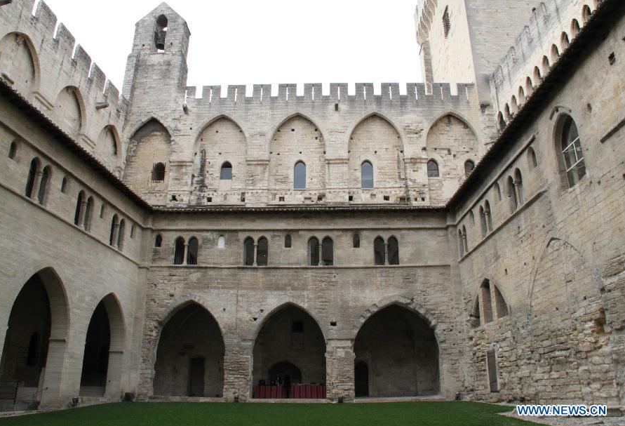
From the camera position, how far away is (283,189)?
25.0 metres

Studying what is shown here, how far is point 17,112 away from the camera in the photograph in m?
14.5

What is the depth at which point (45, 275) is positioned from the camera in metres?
16.0

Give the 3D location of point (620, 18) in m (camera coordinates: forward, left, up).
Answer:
(10.79, -6.51, 4.11)

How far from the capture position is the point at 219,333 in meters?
23.9

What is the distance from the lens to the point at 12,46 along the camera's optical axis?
702 inches

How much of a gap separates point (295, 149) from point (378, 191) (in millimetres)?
4701

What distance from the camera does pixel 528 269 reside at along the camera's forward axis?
1486 centimetres

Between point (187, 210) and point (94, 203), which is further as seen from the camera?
point (187, 210)

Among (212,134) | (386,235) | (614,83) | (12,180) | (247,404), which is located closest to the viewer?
(614,83)

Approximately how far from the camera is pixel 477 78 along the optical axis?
2626 centimetres

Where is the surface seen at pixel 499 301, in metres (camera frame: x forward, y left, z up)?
(17.32, -6.34, -3.00)

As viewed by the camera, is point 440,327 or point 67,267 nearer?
point 67,267

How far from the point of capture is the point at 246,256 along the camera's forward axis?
2266cm

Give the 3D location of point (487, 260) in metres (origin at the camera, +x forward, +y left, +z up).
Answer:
(18.17, -6.24, -1.70)

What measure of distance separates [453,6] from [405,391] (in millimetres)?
21776

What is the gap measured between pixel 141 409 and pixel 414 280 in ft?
37.7

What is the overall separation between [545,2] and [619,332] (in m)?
16.0

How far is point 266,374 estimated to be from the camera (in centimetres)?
2391

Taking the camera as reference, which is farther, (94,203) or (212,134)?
(212,134)

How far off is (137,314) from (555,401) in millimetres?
15701

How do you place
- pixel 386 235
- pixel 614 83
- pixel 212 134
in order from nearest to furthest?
pixel 614 83 < pixel 386 235 < pixel 212 134

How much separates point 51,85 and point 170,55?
869 centimetres
